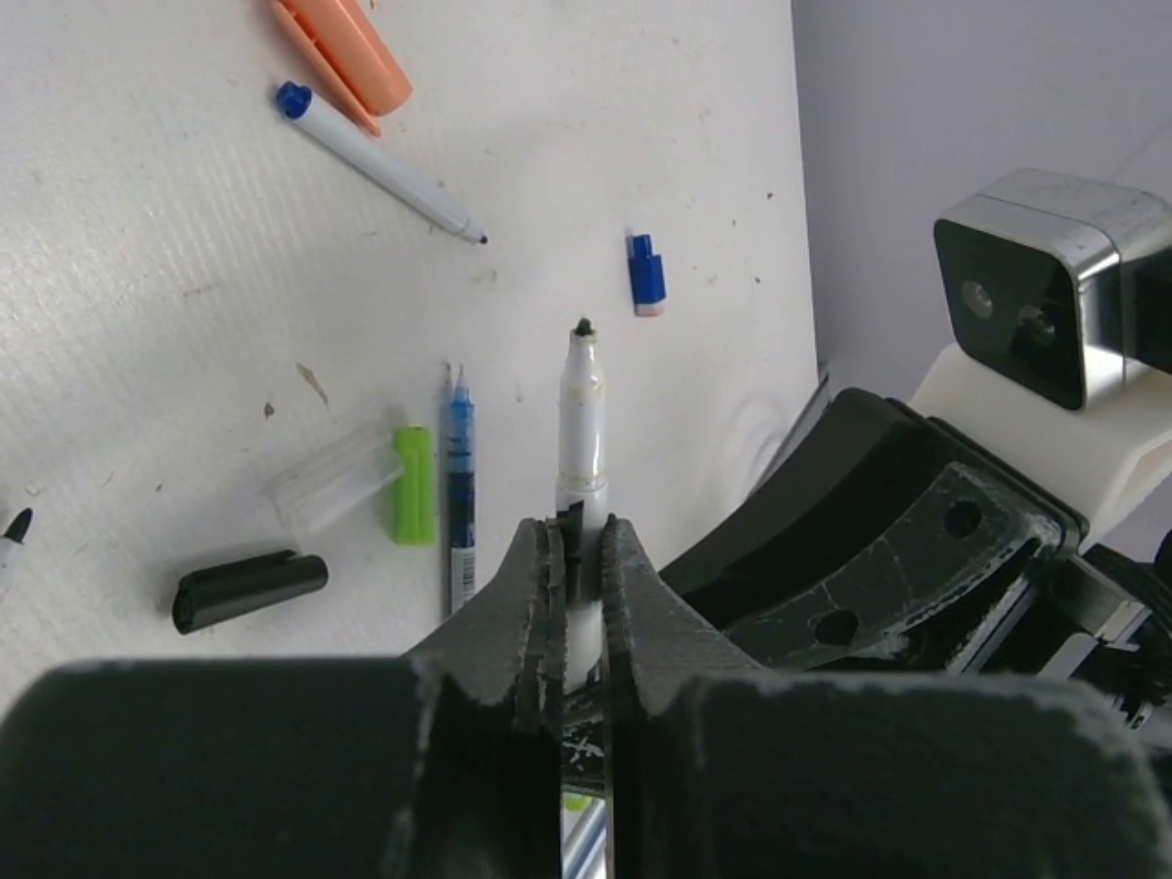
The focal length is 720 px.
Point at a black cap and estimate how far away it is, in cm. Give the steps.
Position in the image: (222, 594)
Endpoints: (173, 608), (321, 560)
Size in the image = sqrt((321 - 173)^2 + (608 - 560)^2) = 156 px
Physical size: about 4.1 cm
Depth = focal length * physical size / size in the image = 720 * 4.1 / 156 = 18.9 cm
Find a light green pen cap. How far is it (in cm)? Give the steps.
Position in the image: (412, 440)
Endpoints: (413, 427), (413, 544)
Size in the image = 544 - 427 = 117 px
Physical size: about 3.9 cm
Depth = focal length * physical size / size in the image = 720 * 3.9 / 117 = 24.0 cm
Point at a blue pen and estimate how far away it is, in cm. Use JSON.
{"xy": [462, 412], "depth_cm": 25.7}
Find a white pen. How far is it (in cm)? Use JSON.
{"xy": [303, 108], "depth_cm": 19.2}
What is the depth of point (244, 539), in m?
0.20
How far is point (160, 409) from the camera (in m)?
0.17
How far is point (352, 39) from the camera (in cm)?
19.0
